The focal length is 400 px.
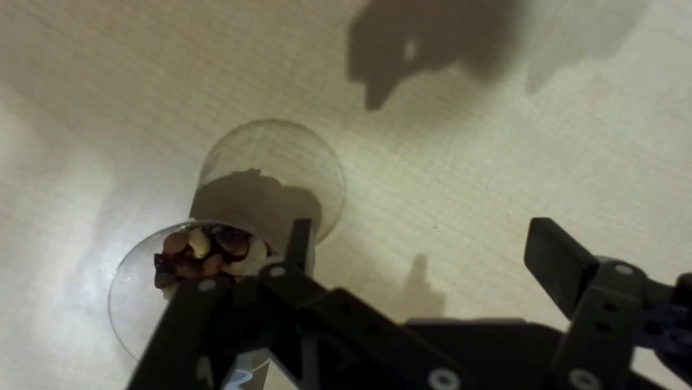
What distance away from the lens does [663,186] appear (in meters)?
0.305

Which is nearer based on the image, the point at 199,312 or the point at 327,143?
the point at 199,312

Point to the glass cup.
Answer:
(132, 309)

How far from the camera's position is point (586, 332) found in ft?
0.275

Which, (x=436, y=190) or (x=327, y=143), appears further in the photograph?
(x=436, y=190)

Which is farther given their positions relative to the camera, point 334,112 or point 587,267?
point 334,112

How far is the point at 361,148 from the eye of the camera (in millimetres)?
255

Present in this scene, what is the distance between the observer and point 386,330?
0.279ft

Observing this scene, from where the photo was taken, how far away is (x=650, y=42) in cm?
26.7

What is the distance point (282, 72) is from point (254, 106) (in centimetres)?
2.6

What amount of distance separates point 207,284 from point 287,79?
0.159m

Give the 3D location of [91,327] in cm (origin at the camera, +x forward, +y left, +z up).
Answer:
(25.9, 16.8, -8.5)

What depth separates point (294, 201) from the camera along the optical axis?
0.847ft

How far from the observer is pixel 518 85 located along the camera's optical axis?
0.261m

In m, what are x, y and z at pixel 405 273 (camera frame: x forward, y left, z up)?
(0.289, -0.041, -0.056)

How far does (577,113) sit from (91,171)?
12.33 inches

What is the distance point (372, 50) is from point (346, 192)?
0.090 meters

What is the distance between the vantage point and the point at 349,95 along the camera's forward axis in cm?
24.4
